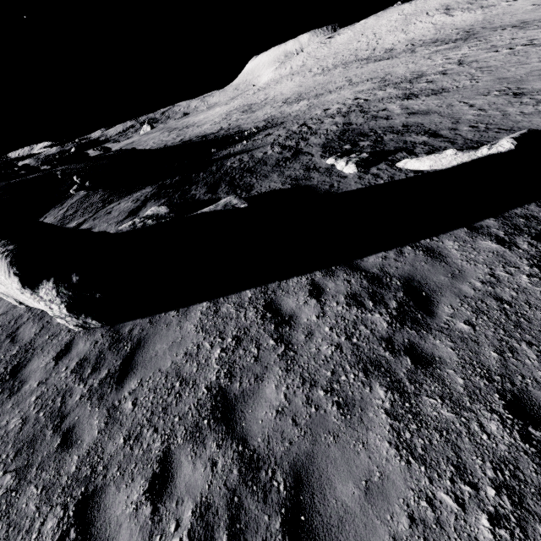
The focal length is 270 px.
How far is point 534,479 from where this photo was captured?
2896mm

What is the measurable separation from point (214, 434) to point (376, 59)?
54.1m

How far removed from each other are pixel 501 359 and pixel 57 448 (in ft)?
22.9

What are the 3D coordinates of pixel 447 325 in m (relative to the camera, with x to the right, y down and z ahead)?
(2.99, 0.92, 4.56)

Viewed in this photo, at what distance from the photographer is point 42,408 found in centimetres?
504

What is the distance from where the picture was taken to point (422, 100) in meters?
18.3

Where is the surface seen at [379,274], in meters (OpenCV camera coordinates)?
(2.37, 0.08, 5.89)

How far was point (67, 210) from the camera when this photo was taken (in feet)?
48.3

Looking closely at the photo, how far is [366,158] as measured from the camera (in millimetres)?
11523

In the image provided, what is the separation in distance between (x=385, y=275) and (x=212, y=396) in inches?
164

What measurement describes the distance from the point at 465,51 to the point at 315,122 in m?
18.4

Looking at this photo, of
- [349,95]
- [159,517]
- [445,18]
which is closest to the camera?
[159,517]

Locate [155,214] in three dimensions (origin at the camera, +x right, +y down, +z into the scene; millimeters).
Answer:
(-4883, -2396, 11531)

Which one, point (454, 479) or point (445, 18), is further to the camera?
point (445, 18)

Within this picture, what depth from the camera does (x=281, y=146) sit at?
17.8 meters

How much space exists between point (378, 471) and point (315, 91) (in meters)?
46.5

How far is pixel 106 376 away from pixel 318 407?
13.7 feet

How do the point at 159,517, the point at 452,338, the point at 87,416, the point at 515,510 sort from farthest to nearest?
the point at 87,416 > the point at 452,338 > the point at 159,517 > the point at 515,510

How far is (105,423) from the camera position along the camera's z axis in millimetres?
4551

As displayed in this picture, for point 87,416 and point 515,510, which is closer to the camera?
point 515,510

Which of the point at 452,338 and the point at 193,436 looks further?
the point at 452,338

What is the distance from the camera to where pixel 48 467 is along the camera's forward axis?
416 cm

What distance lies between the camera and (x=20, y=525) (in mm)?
3641
